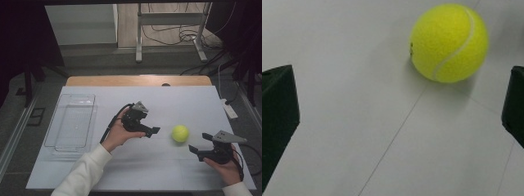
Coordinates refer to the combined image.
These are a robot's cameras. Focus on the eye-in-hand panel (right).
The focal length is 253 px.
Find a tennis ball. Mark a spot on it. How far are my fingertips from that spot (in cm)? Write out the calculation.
Where the fingertips would meet: at (395, 90), depth ≈ 10.8 cm
Tennis ball: at (449, 43), depth ≈ 18.9 cm
Forward = object depth − fingertip depth = 18.9 − 10.8 = 8.1 cm
Right of the fingertips ≈ 4.4 cm
Down from the fingertips ≈ -3.9 cm
Straight-line distance = √(forward² + right² + down²) = √(8.1² + 4.4² + (-3.9)²) = 10.0 cm
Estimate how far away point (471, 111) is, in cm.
23.1
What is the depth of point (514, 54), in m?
0.28
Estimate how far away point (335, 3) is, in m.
0.27
